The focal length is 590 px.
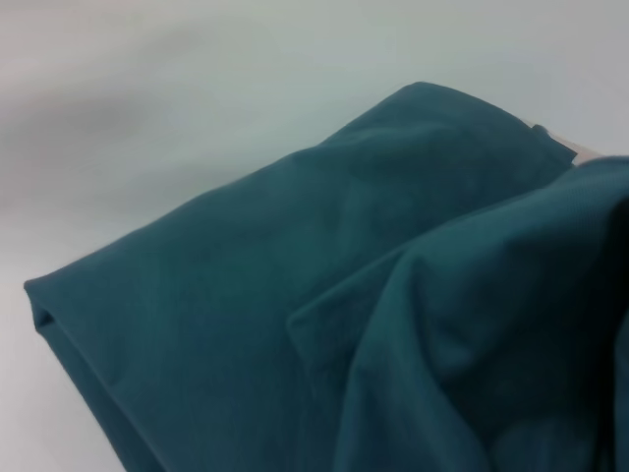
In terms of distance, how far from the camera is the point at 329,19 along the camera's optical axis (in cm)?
38.7

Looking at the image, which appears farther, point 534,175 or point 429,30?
point 429,30

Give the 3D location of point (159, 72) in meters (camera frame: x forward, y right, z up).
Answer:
(0.344, -0.092, 0.095)

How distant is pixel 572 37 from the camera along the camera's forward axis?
39.8cm

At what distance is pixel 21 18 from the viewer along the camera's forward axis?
36.3 cm

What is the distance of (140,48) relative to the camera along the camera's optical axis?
354 mm

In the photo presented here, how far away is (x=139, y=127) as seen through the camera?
1.044 feet

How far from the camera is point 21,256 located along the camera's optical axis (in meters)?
0.268

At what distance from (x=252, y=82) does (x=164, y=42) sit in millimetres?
61

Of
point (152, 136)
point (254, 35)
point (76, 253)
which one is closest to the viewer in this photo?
point (76, 253)

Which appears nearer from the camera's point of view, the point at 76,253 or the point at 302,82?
the point at 76,253

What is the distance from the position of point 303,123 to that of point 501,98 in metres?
0.122

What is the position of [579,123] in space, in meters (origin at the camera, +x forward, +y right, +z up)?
(0.351, 0.151, 0.067)

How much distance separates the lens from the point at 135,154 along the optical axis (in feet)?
1.008

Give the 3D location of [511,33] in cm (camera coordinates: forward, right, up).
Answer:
(39.5, 12.6, 13.4)

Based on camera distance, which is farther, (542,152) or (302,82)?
(302,82)

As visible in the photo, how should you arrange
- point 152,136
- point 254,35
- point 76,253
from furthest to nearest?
point 254,35 > point 152,136 > point 76,253

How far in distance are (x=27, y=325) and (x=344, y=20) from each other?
263 mm

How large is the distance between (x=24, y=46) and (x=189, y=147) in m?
0.125

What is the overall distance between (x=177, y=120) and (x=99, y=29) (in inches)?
3.58

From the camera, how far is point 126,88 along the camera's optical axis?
1.096ft

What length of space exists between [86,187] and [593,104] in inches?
11.46

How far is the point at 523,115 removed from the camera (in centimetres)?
35.0
